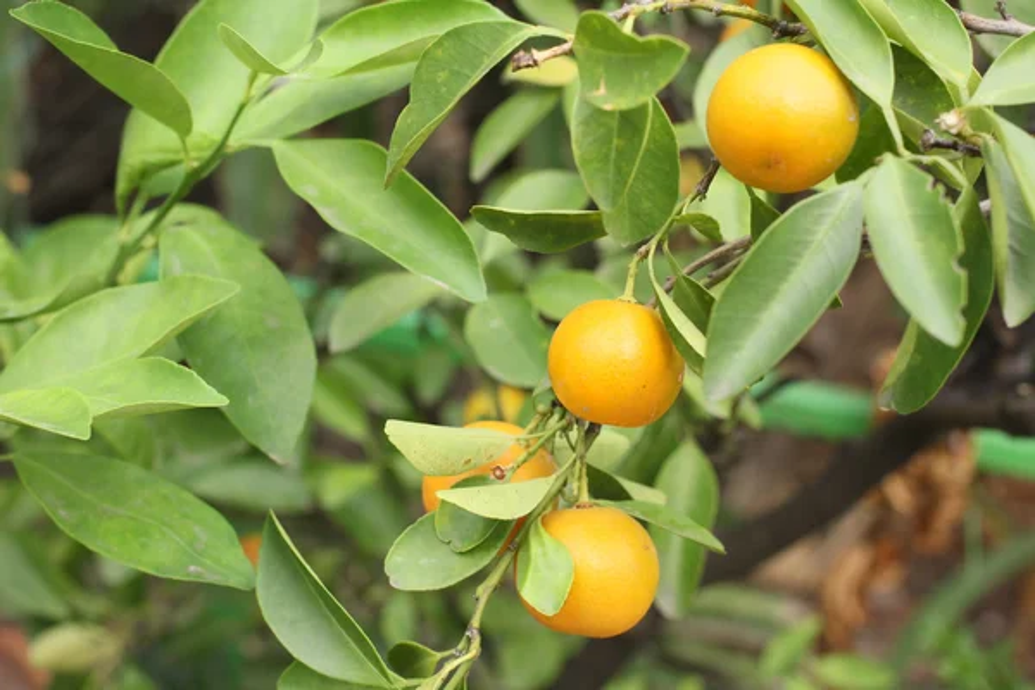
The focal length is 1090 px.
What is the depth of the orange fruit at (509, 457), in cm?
42.7
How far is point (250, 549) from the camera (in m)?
1.09
